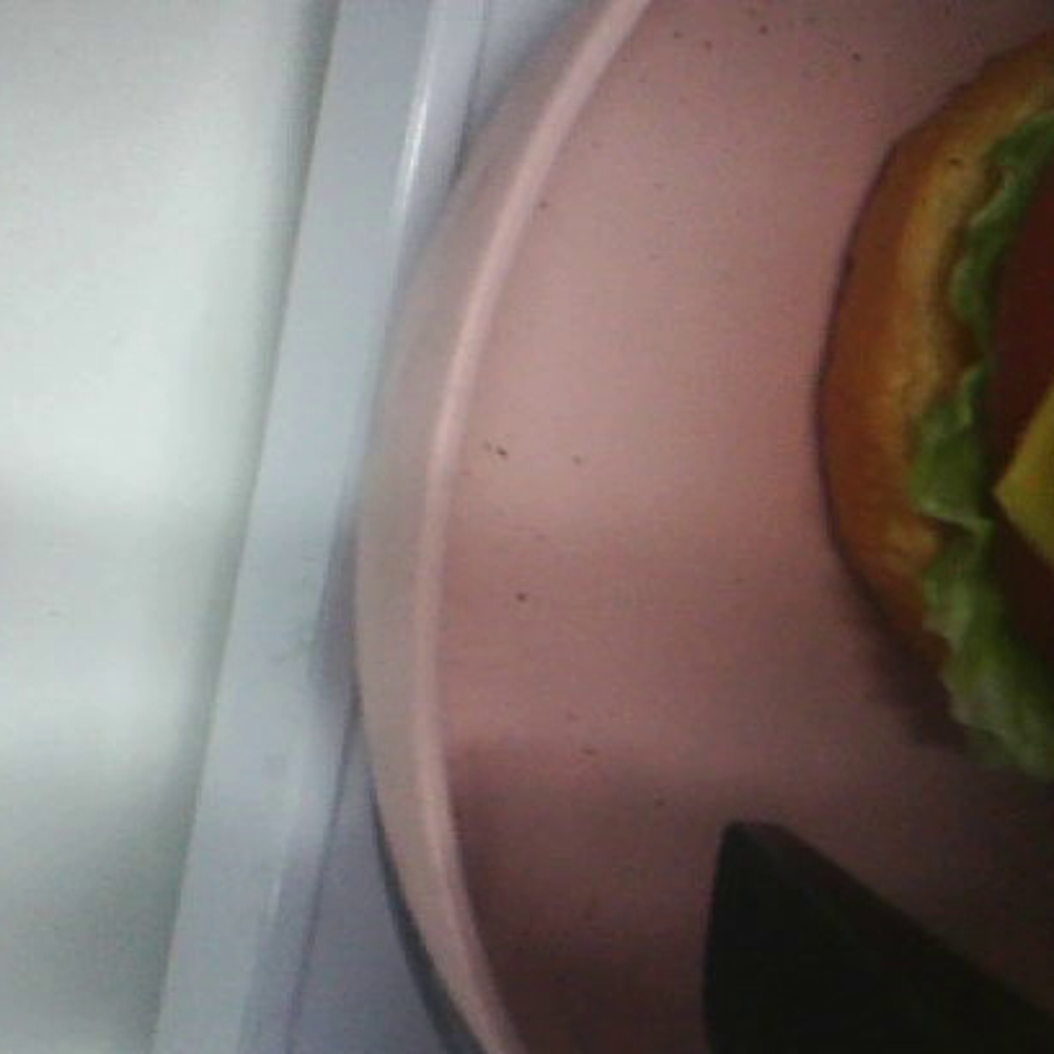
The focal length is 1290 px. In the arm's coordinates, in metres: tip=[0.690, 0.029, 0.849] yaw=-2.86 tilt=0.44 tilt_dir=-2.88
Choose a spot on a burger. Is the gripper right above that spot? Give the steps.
Burger: pixel (995, 381)
Spot straight below the gripper: (47, 544)
Offset right in the picture ≈ 0.103 m
Offset up in the picture ≈ 0.037 m
Picture right, in the arm's axes = (cos(yaw), sin(yaw)) = (cos(-2.86), sin(-2.86)) = (-0.961, -0.278)
Picture up, in the arm's axes = (-sin(yaw), cos(yaw)) = (0.278, -0.961)
Move = offset right × picture right + offset up × picture up = 0.103 × (-0.961, -0.278) + 0.037 × (0.278, -0.961) = (-0.089, -0.064) m
New position = tip + move = (0.690, 0.029) + (-0.089, -0.064) = (0.601, -0.035) m
Distance to move = √((-0.089)² + (-0.064)²) = 0.110 m
Lined up (within 0.02 m)? 0.110 ≥ 0.02, so no
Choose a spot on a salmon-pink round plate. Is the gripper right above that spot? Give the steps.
Salmon-pink round plate: pixel (629, 657)
Spot straight below the gripper: (47, 544)
Offset right in the picture ≈ 0.069 m
Offset up in the picture ≈ -0.006 m
Picture right, in the arm's axes = (cos(yaw), sin(yaw)) = (cos(-2.86), sin(-2.86)) = (-0.961, -0.278)
Picture up, in the arm's axes = (-sin(yaw), cos(yaw)) = (0.278, -0.961)
Move = offset right × picture right + offset up × picture up = 0.069 × (-0.961, -0.278) + (-0.006) × (0.278, -0.961) = (-0.068, -0.013) m
New position = tip + move = (0.690, 0.029) + (-0.068, -0.013) = (0.622, 0.016) m
Distance to move = √((-0.068)² + (-0.013)²) = 0.069 m
Lined up (within 0.02 m)? 0.069 ≥ 0.02, so no
